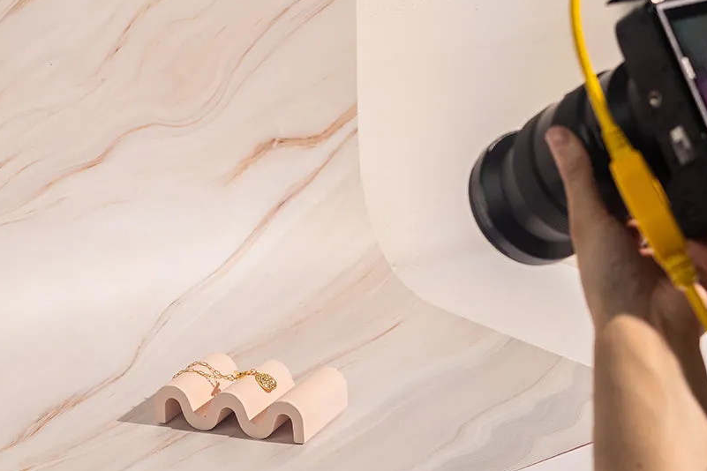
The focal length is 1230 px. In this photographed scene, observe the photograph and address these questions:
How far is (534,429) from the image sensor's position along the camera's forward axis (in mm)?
1386

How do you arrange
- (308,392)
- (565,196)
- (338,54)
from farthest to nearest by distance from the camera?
1. (338,54)
2. (308,392)
3. (565,196)

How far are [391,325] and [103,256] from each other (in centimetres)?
43

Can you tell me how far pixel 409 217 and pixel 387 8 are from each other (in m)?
0.35

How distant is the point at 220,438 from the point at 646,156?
754 millimetres

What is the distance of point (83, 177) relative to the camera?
70.8 inches

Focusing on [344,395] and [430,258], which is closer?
[344,395]

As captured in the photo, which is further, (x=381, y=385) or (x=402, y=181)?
(x=402, y=181)

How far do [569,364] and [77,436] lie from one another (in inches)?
23.8

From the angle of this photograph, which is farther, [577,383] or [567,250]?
[577,383]

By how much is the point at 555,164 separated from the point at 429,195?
1.03 meters

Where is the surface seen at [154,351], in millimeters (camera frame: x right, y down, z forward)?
(-270, 157, 1716)

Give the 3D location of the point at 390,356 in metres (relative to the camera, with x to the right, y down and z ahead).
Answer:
(0.05, 0.16, 1.66)

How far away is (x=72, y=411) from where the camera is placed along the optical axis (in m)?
1.55

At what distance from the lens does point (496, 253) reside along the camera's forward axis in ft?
6.67

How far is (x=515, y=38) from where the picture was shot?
6.60 feet

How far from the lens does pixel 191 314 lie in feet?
5.87

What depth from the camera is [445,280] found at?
1.96 m

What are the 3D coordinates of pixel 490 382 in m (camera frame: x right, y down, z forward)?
(0.17, 0.18, 1.54)

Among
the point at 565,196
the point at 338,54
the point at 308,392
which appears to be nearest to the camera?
the point at 565,196

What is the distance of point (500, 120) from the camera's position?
2048 mm

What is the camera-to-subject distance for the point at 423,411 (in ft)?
4.84

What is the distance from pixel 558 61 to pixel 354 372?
0.73 m
